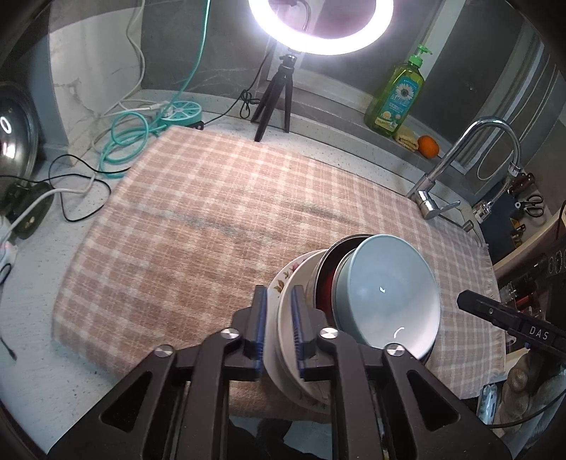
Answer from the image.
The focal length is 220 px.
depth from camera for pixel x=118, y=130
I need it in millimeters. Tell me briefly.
Maybe 389 millimetres.
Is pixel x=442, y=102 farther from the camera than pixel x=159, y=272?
yes
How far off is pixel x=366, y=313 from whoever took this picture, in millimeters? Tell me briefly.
It's roughly 137 millimetres from the lens.
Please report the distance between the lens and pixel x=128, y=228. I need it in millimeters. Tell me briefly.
Its depth is about 247 millimetres.
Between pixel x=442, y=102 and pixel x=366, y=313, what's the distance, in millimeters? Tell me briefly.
Around 771 millimetres.
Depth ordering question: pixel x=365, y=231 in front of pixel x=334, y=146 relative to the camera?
yes
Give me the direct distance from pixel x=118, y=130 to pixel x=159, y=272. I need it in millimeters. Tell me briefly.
That's roughly 432 millimetres.
